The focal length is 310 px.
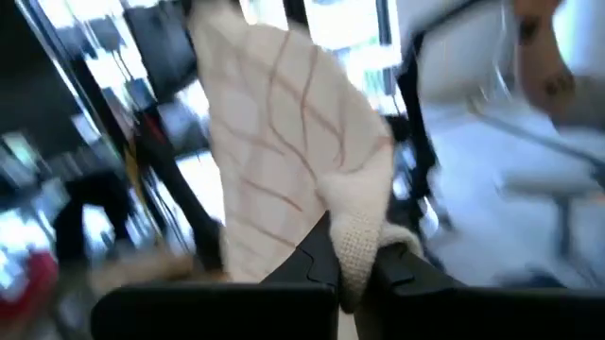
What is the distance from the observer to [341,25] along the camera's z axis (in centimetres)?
257.3

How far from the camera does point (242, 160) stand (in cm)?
18.2

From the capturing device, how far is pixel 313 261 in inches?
2.67

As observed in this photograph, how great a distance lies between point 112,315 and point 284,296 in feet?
0.07

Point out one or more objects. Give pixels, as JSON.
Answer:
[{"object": "towel", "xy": [283, 142]}]

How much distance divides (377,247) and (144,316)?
53 mm

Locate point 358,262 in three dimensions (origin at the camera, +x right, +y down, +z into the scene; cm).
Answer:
(1.2, 2.1, 7.1)

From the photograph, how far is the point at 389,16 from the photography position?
259.5 cm

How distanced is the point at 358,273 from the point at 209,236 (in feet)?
2.66

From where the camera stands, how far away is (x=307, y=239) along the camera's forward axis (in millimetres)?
80

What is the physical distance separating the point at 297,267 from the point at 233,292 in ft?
0.10

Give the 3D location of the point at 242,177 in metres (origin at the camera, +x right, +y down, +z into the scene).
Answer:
(-0.037, 0.002, 0.183)

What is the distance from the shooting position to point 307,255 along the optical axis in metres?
0.07

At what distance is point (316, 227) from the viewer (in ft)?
0.29

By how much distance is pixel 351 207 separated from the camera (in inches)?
3.53
